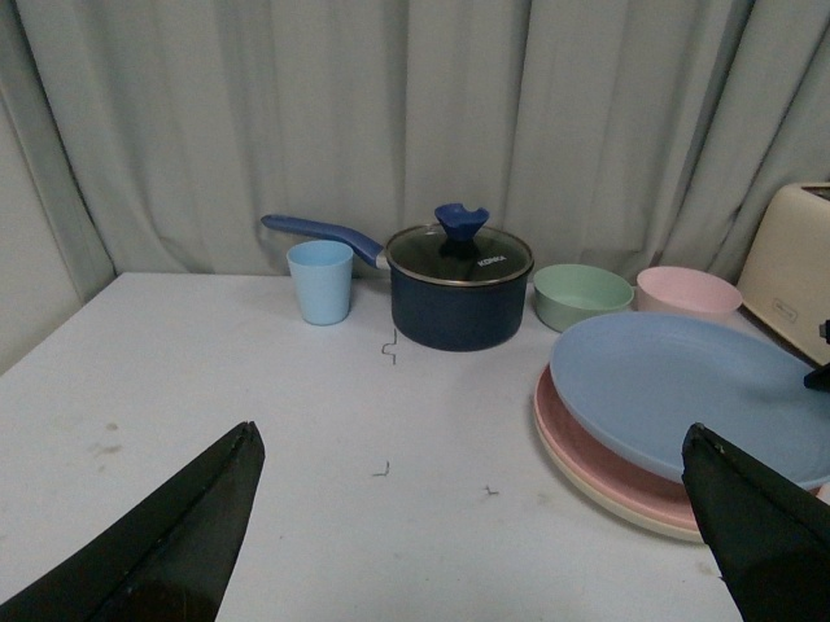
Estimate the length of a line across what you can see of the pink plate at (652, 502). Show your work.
Real span ≈ 15.2 cm
Edge pixels: (534, 402), (690, 540)
Span in the image = √((690 - 534)² + (540 - 402)²) = 208 px
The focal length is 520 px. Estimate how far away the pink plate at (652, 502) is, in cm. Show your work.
Depth = focal length × real span / span in the image = 520 × 15.2 / 208 = 38.0 cm
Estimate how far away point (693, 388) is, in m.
0.474
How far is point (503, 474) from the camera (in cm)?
42.2
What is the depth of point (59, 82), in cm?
55.8
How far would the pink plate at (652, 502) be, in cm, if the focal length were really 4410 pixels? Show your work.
Depth = focal length × real span / span in the image = 4410 × 15.2 / 208 = 322.3 cm
